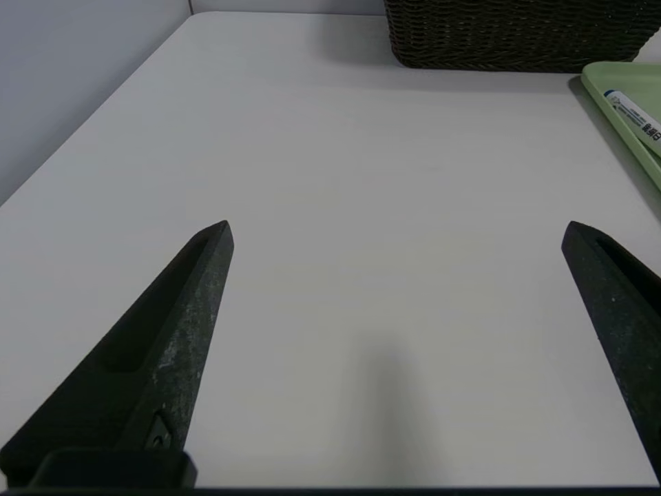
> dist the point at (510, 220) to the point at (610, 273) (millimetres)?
184
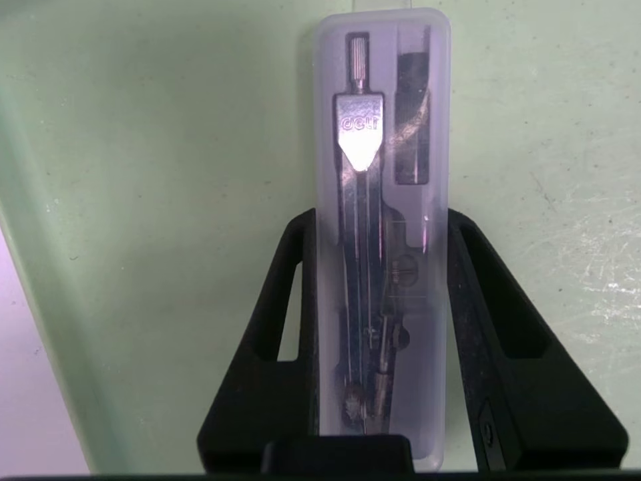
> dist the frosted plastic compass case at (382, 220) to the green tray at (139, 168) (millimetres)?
76
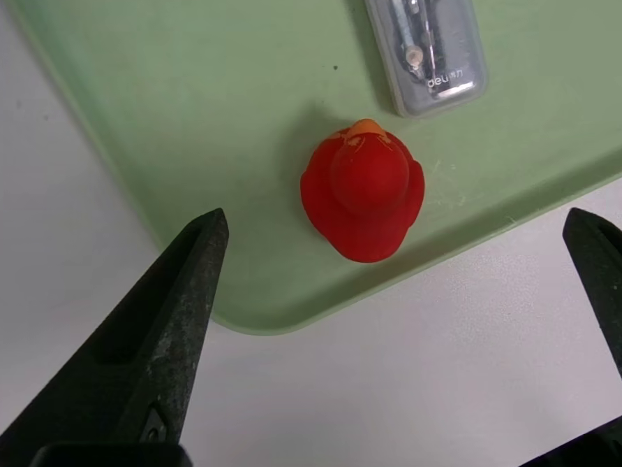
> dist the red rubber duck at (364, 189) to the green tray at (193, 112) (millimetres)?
75
